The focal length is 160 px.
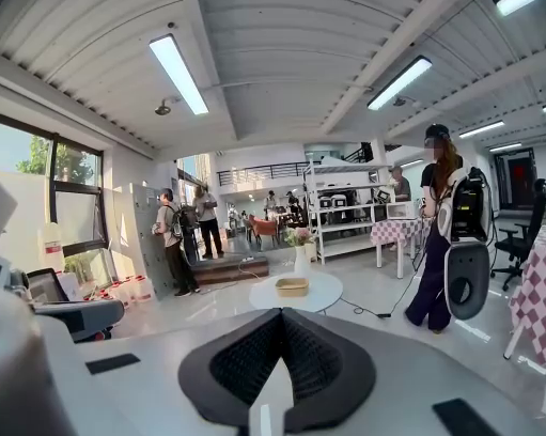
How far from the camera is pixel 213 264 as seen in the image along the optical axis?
302.4cm

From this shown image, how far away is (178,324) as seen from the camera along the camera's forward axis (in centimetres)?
148.5

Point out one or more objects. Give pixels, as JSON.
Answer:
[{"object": "container", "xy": [291, 286]}]

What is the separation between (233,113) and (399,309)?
3.517m

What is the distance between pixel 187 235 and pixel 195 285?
0.827 metres

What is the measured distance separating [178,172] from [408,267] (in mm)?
6331

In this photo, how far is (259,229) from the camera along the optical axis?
4.016m

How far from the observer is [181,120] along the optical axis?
233.1cm

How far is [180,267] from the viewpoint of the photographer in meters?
2.258

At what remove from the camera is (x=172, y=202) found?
7.899 ft

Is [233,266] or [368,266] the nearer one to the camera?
[368,266]

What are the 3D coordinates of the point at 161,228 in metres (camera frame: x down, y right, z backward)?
(0.123, -1.615, -2.108)

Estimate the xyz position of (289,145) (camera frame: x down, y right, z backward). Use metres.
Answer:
(-2.858, 0.605, -6.116)

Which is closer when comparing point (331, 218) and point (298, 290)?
point (298, 290)

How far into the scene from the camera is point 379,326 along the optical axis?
40.64 inches

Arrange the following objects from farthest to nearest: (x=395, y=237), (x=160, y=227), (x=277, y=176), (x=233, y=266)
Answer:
(x=277, y=176)
(x=233, y=266)
(x=160, y=227)
(x=395, y=237)

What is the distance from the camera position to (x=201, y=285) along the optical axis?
8.480ft

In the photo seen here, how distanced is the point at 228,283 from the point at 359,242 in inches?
109.99
